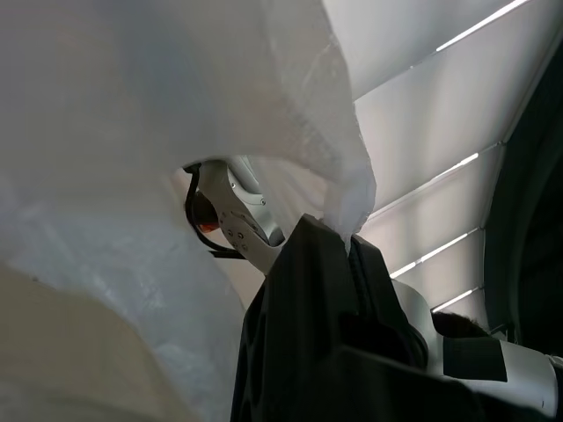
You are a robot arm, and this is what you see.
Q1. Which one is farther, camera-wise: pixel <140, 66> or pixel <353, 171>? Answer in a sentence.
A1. Pixel <140, 66> is further away.

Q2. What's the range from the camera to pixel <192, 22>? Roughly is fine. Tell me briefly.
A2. Around 118 millimeters.

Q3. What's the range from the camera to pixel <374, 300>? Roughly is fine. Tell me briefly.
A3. Estimated at 69 millimeters.

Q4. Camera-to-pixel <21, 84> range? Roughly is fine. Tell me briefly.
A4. Somewhere near 124 millimeters.

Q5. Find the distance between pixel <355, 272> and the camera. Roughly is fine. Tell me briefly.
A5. 73 millimeters or so.

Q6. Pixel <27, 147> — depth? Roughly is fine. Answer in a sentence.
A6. Its depth is about 131 millimeters.

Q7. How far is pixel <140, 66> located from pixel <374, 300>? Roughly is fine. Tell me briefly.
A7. roughly 120 millimeters

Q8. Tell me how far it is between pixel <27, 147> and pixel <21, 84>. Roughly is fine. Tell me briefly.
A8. roughly 23 millimeters

